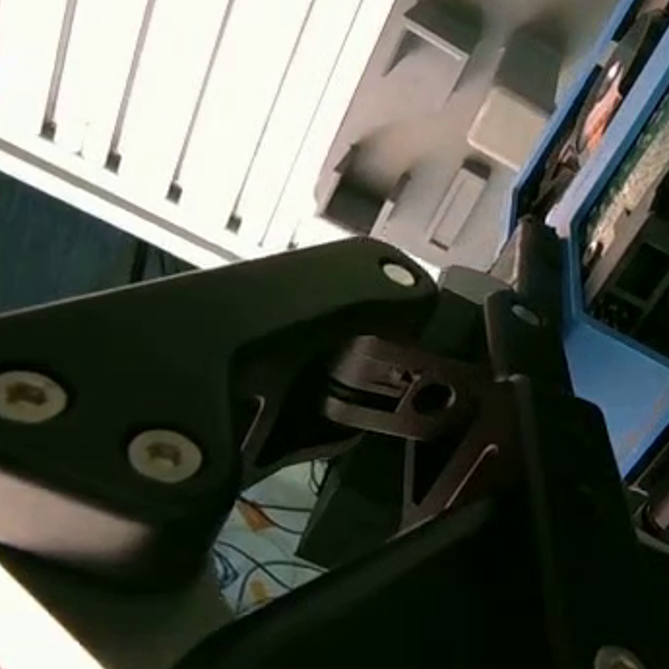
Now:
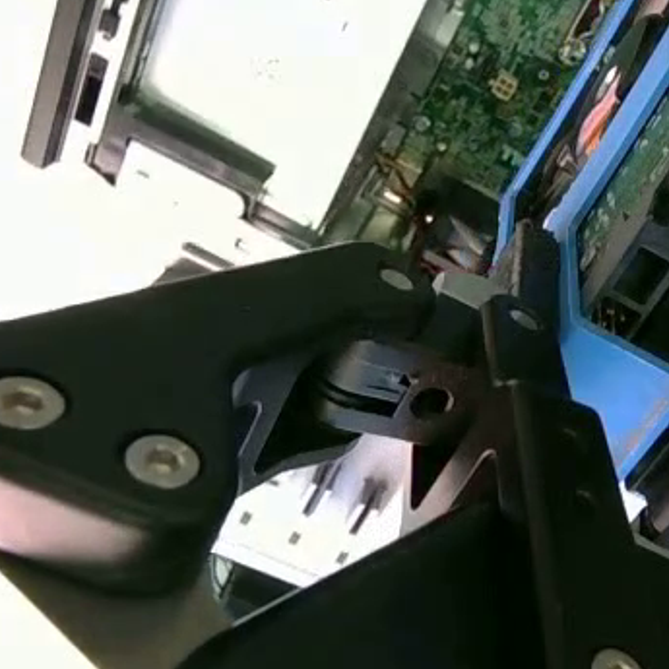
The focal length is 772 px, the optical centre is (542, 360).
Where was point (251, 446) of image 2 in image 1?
on the gripper
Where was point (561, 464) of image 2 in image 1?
on the gripper
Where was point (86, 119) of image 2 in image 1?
out of view
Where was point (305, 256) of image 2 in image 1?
on the gripper
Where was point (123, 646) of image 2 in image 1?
on the gripper
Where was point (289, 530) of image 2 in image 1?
hidden
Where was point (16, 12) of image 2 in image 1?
out of view
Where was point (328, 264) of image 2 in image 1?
on the gripper
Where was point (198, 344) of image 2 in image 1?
on the gripper
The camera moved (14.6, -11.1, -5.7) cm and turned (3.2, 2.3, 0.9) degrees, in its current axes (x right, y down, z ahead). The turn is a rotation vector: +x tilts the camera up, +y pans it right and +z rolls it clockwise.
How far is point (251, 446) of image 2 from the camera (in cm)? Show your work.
Same point in image 1: it moves with the camera, so can't triangulate
Depth by eye ≈ 9.5 cm
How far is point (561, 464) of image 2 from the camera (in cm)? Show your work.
Same point in image 1: it moves with the camera, so can't triangulate
Depth by eye ≈ 8.8 cm
